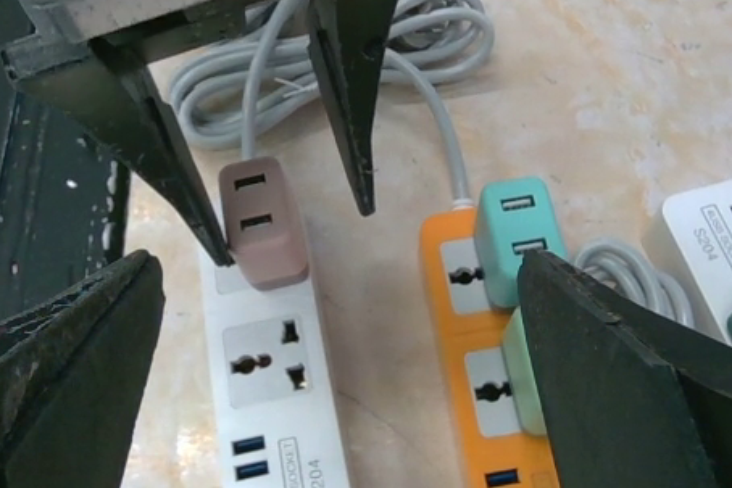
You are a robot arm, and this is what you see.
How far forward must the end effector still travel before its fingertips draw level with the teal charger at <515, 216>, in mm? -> 75 mm
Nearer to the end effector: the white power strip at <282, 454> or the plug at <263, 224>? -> The plug
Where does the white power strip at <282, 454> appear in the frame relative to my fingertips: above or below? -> Below
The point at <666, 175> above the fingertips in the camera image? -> Yes
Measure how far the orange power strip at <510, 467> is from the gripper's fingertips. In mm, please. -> 156 mm
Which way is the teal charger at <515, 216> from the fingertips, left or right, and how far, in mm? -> Right by 61 mm
